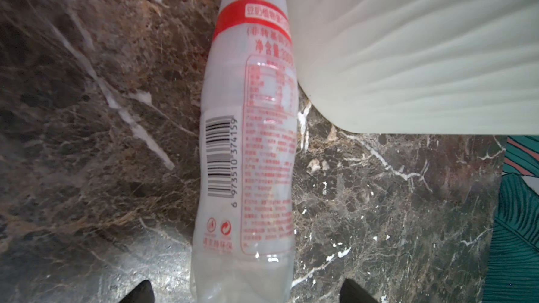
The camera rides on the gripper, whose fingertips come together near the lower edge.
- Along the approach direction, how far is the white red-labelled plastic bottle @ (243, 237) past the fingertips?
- 0.008 metres
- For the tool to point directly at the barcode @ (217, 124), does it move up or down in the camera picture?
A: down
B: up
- B: up
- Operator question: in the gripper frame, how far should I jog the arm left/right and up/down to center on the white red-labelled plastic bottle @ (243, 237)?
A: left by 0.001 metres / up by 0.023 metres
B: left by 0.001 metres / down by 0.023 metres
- A: left by 0.001 metres / up by 0.023 metres
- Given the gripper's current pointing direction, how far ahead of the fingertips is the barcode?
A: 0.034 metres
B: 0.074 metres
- A: 0.034 metres
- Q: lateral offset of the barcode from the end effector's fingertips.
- Left by 0.013 metres
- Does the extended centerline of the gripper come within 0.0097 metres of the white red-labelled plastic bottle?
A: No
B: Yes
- A: No
